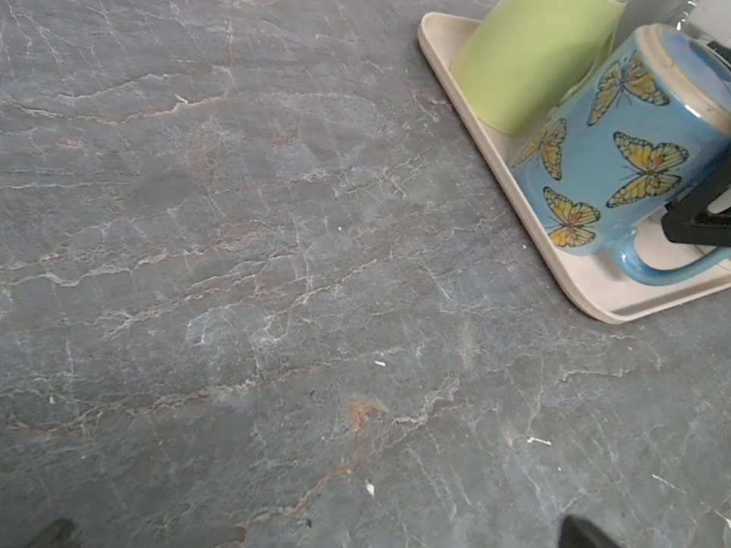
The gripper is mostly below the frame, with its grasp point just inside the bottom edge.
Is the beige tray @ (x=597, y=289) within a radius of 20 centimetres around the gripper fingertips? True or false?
false
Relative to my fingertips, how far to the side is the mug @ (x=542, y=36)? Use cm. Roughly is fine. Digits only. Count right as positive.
15
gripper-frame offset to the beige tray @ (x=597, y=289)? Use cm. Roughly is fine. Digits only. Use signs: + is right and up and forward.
18, -9, 23
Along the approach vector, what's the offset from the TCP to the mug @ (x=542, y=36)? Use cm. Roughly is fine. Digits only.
30
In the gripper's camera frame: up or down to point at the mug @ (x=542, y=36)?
up
